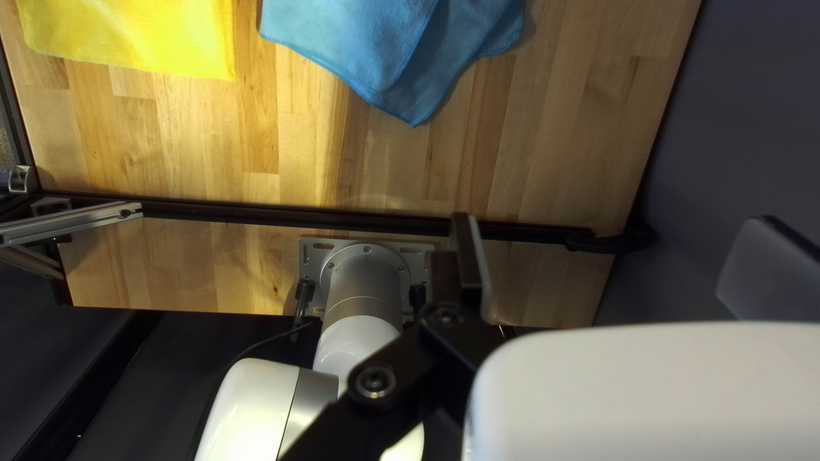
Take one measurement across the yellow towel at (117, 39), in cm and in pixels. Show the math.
Physical size ≈ 21.2 cm
Endpoints: (25, 39), (232, 39)
Size in pixels = 232 − 25 = 207 px
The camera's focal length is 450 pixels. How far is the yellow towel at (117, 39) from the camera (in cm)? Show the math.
Distance = focal length × physical size / size in pixels = 450 × 21.2 / 207 = 46.1 cm
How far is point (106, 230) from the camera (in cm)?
58.3
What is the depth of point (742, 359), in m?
0.07
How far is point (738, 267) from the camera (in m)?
0.14
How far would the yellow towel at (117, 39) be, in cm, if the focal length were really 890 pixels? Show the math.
Distance = focal length × physical size / size in pixels = 890 × 21.2 / 207 = 91.1 cm
